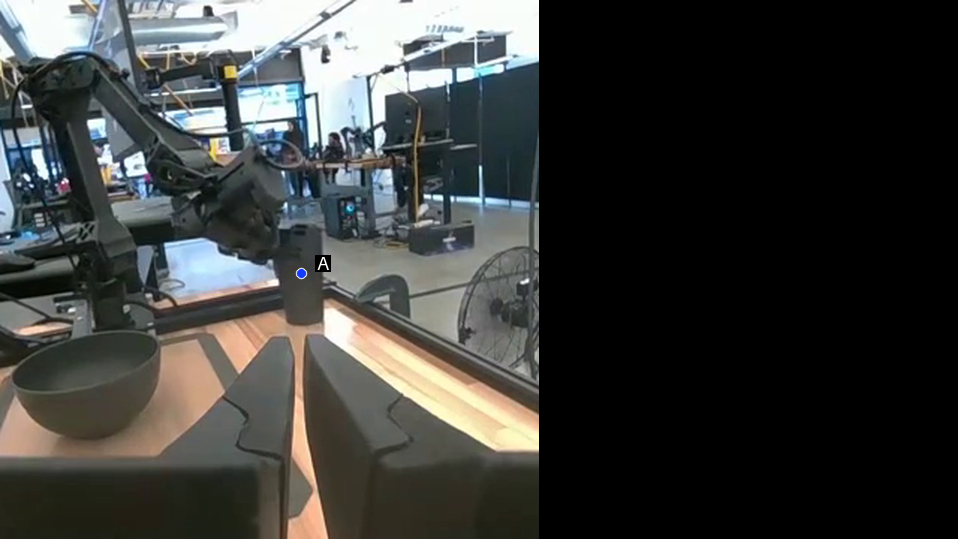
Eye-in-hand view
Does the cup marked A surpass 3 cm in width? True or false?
true
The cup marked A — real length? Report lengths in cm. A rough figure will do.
Best guess, 15 cm.
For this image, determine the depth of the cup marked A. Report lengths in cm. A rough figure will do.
It's 66 cm away.
